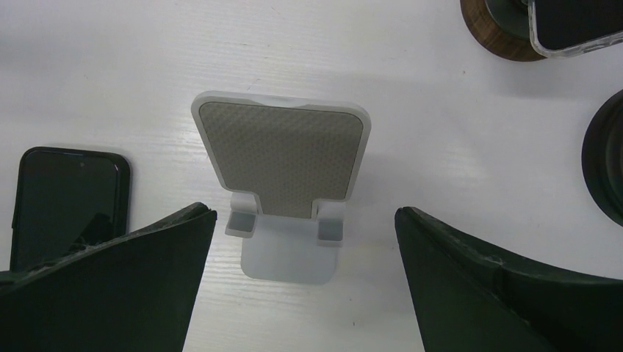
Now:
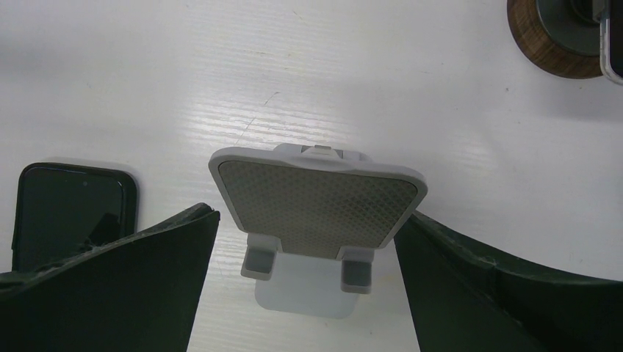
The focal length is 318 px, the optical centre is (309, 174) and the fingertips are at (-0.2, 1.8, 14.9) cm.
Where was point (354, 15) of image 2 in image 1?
[326, 9]
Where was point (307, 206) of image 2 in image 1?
[276, 149]
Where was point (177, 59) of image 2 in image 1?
[166, 51]
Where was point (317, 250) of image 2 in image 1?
[292, 207]
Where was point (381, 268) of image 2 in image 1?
[359, 235]
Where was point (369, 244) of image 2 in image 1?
[336, 195]
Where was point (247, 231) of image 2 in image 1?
[229, 188]
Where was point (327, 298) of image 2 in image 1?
[307, 262]
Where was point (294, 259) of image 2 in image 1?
[274, 219]
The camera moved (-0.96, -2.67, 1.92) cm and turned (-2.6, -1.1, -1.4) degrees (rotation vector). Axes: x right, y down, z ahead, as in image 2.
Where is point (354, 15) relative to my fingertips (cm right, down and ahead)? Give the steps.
Match in image 1: (326, 9)
Lens distortion: small
Without the rotation = (326, 9) rotated by (2.6, 1.1, 1.4) degrees = (337, -9)
Shift in y = -9 - 15 = -24 px
Pixels from centre = -9 - 174 = -183 px
Depth = (focal length · move down - pixels from centre · move ahead) / shift = (318 · (-2.67) - (-183) · 1.92) / (-24) = (-849.06 - (-351.36)) / (-24) = -497.7 / (-24) = 20.7 cm
Right of the camera = (x - centre x) · depth / focal length = (354 - 309) · 20.7 / 318 = 2.9 cm
Down from the camera = (y - centre y) · depth / focal length = (15 - 174) · 20.7 / 318 = -10.3 cm
From the fingertips = (right, down, depth) - fingertips = (2.9, -10.3, 20.7) - (-0.2, 1.8, 14.9) = (3.1, -12.1, 5.8) cm
Between the fingers? no
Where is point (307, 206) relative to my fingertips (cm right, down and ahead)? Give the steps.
Match in image 1: (276, 149)
Lens distortion: small
Without the rotation = (276, 149) rotated by (2.6, 1.1, 1.4) degrees = (283, 134)
Shift in y = 134 - 206 = -72 px
Pixels from centre = 134 - 174 = -40 px
Depth = (focal length · move down - pixels from centre · move ahead) / shift = (318 · (-2.67) - (-40) · 1.92) / (-72) = (-849.06 - (-76.8)) / (-72) = -772.26 / (-72) = 10.7 cm
Right of the camera = (x - centre x) · depth / focal length = (307 - 309) · 10.7 / 318 = -0.1 cm
Down from the camera = (y - centre y) · depth / focal length = (206 - 174) · 10.7 / 318 = 1.1 cm
From the fingertips = (right, down, depth) - fingertips = (-0.1, 1.1, 10.7) - (-0.2, 1.8, 14.9) = (0.1, -0.7, -4.2) cm
Between the fingers? no
